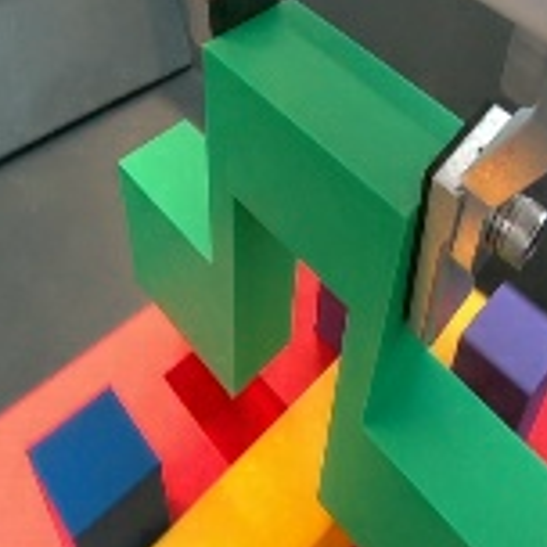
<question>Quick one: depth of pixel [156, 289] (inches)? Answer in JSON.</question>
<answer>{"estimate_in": 8.2}</answer>
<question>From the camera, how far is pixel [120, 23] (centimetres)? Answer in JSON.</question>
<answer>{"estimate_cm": 49.0}</answer>
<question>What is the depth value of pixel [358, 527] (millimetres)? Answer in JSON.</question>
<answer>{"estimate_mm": 163}</answer>
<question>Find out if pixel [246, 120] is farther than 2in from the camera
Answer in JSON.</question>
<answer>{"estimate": true}</answer>
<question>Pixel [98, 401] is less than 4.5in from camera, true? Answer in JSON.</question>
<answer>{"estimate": false}</answer>
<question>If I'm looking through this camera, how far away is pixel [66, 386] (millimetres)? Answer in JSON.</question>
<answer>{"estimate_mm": 254}</answer>
